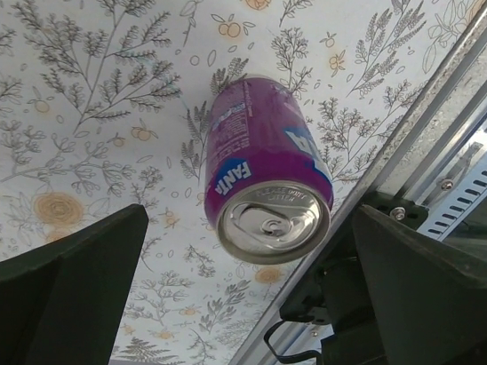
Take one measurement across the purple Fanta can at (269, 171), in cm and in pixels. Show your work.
Real size ≈ 5.9 cm
Endpoints: (207, 168), (328, 174)
Size in the image = √((328 - 207)² + (174 - 168)²) = 121 px
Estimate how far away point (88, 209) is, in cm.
29.2
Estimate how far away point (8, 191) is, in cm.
27.3
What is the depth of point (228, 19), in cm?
21.5
